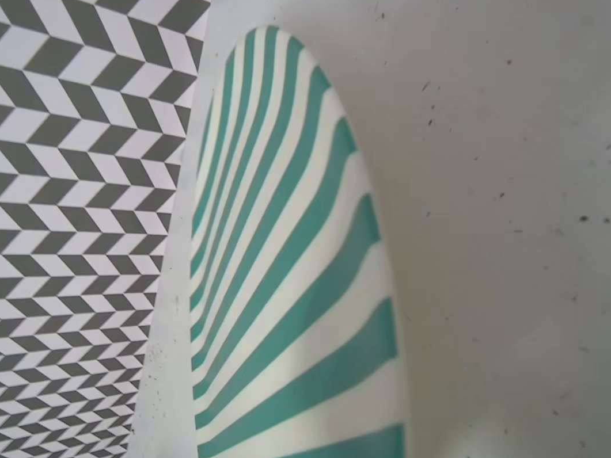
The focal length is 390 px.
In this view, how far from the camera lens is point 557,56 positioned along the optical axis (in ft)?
0.31

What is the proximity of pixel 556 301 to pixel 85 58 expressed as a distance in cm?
27.8

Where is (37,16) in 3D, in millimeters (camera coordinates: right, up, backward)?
(-156, 114, -223)

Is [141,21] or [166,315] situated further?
[166,315]

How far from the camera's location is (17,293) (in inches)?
12.69

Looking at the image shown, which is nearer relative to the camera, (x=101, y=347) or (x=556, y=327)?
(x=556, y=327)

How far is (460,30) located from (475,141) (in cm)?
3.0

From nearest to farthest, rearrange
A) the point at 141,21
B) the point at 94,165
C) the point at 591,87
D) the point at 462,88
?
the point at 591,87 < the point at 462,88 < the point at 141,21 < the point at 94,165

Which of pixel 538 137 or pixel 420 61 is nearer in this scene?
pixel 538 137

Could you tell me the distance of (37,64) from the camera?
0.23 metres

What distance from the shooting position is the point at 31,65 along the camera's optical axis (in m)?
0.23

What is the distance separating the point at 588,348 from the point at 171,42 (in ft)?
0.89

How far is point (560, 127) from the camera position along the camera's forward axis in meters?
0.09

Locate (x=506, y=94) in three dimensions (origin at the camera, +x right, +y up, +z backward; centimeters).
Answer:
(5.0, 3.1, -10.4)

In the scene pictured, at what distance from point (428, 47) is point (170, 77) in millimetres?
210

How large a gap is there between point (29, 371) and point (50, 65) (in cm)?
29.4

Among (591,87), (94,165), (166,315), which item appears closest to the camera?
(591,87)

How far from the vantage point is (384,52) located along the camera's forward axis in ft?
0.44

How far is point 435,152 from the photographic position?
119 mm

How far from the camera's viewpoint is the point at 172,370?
0.33 m

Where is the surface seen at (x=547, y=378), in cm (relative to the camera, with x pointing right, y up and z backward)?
(5.7, -3.3, -9.3)

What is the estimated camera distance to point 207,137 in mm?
263
